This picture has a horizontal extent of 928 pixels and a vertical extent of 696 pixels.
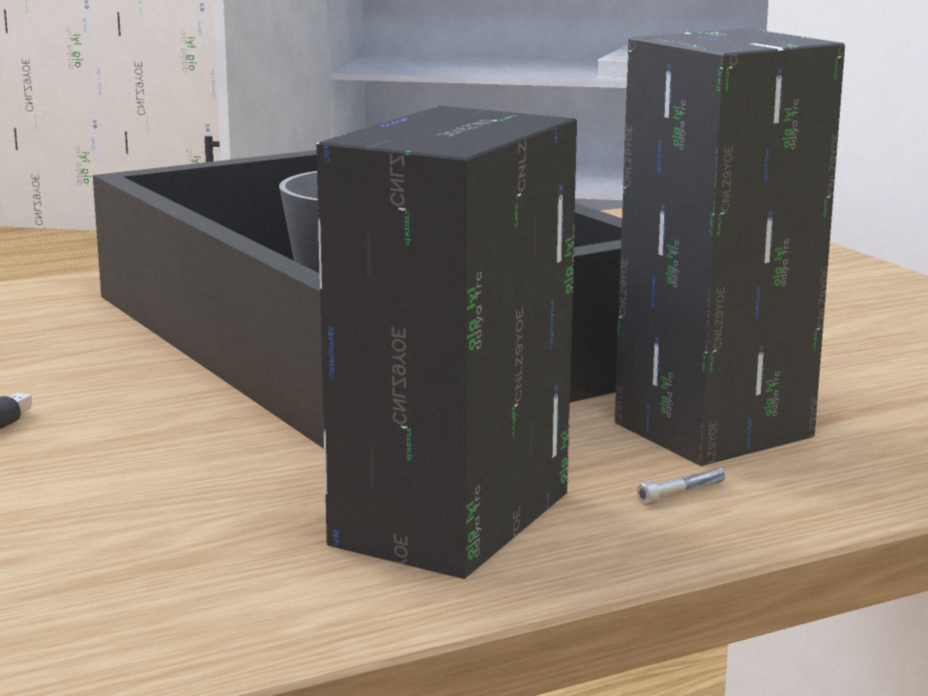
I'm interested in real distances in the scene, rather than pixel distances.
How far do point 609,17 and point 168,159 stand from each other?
1358 millimetres

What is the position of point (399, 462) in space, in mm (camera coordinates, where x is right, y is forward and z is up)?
(-24, 594, -43)

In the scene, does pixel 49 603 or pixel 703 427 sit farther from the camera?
pixel 703 427

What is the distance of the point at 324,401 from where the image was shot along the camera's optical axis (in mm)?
603

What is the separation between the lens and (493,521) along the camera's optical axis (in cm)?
60.9

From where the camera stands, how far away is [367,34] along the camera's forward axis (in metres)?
2.638

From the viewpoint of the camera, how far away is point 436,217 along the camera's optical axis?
1.827 ft

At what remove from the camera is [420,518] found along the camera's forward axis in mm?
597

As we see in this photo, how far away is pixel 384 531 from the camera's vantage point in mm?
607

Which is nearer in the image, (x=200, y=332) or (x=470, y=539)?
(x=470, y=539)

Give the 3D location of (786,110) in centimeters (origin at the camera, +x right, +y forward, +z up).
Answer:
(13.7, 67.2, 10.1)

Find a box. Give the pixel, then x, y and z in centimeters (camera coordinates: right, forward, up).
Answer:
(446, 332), at (-0.6, 56.8, 0.6)

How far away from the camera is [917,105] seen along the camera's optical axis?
107.8 cm

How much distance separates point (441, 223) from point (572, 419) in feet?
0.738

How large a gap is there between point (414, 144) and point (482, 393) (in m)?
0.095

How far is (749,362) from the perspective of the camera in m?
0.700

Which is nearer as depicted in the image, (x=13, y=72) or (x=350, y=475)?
(x=350, y=475)

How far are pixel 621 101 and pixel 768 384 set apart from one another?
194.5 cm
